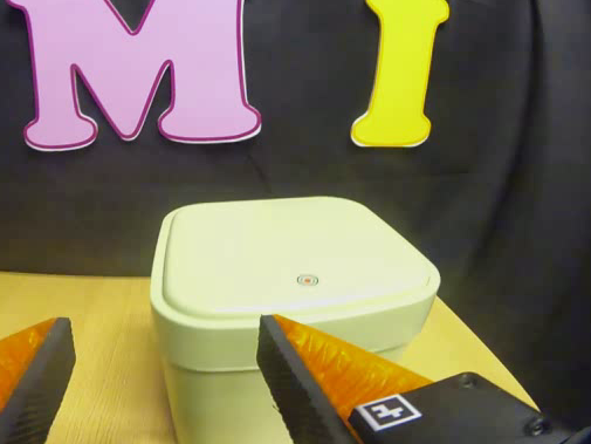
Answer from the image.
Range to pixel x=88, y=179? Round it. 0.51 m
Report the depth value at pixel x=468, y=45. Round it. 0.55 m
Which of the pale green desktop bin at x=238, y=397 and pixel x=123, y=111 is at the front, depth-wise? the pale green desktop bin at x=238, y=397
I need the actual distance from pixel x=376, y=166 to the pale green desktop bin at x=238, y=397, not the on-screen one. Round it. 0.49 m
Am I right that pixel x=286, y=302 is closer to the camera than pixel x=102, y=155, or not? Reply YES or NO. YES
Depth reading at pixel x=210, y=183? Round it. 0.57 m
i need the depth for pixel x=376, y=166
Round it. 0.64 m
Find the distance between pixel x=468, y=45 and pixel x=286, y=302. Round it. 0.60 m
